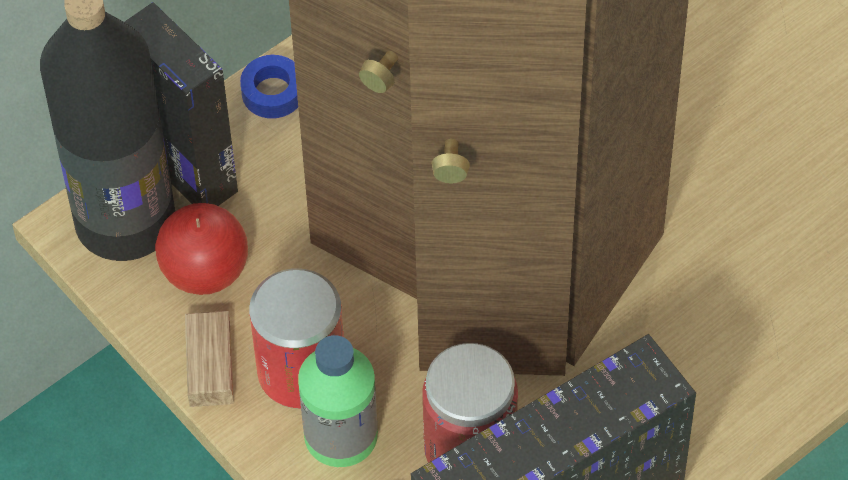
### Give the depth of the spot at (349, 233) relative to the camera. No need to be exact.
Roughly 2.4 m

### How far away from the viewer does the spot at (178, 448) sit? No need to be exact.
Roughly 3.4 m

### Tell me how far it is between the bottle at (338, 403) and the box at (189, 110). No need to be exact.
Roughly 0.3 m

